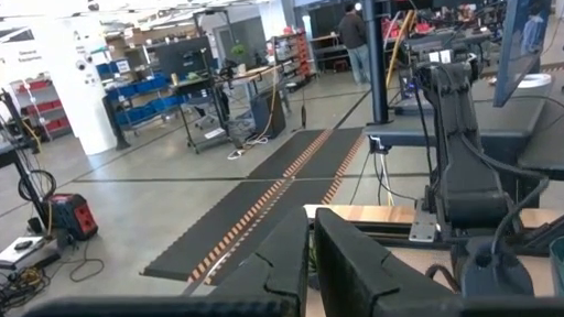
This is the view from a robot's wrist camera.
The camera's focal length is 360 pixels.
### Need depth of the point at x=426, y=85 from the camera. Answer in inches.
22.5 inches.

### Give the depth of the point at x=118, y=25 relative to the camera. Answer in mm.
5860 millimeters.

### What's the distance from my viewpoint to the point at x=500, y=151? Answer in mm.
1053 millimeters.

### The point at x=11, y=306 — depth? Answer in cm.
250.4 centimeters.

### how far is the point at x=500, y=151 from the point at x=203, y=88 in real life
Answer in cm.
457.1 centimeters.

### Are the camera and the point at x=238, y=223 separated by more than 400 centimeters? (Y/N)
N.

